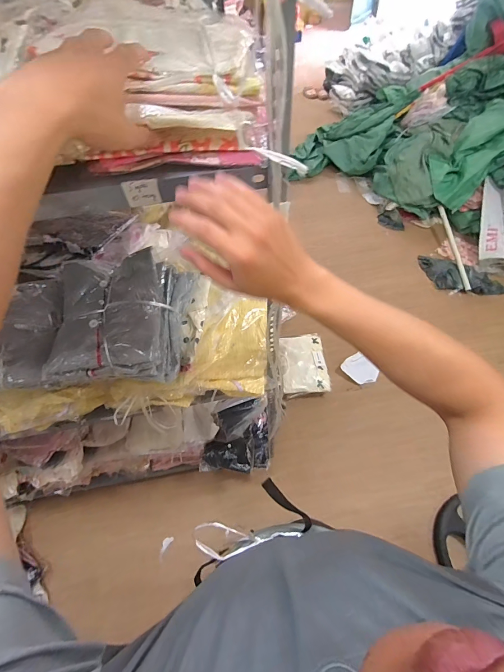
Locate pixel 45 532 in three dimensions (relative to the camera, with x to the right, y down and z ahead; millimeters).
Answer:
(-945, 899, 1473)

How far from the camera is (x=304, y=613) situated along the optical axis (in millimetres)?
236

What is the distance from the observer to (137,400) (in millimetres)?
816

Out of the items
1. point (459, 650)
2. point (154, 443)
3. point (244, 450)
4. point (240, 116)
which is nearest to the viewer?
point (459, 650)

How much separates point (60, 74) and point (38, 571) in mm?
1882

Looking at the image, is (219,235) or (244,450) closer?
(219,235)

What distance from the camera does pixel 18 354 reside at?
71.4 cm

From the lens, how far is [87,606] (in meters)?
1.401

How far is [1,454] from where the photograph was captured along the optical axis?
1341 mm

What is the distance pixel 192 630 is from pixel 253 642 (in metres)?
0.048

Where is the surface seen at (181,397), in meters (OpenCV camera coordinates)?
(-0.177, 0.156, 0.810)

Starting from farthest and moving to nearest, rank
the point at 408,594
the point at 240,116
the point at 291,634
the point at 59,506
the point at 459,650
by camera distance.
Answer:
the point at 59,506, the point at 240,116, the point at 408,594, the point at 291,634, the point at 459,650

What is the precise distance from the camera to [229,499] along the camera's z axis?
1565 millimetres

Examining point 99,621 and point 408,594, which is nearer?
point 408,594

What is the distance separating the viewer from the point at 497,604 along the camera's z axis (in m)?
0.216

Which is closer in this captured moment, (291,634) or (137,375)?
(291,634)

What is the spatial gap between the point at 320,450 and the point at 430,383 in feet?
5.124

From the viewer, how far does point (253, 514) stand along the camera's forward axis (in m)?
1.543

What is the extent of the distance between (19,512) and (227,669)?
1.951 metres

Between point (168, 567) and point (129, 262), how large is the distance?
143.4 centimetres

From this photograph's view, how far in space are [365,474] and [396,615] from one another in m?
1.647

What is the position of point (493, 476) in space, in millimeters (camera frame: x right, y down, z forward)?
(205, 119, 273)

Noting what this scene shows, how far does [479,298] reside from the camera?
2245 millimetres
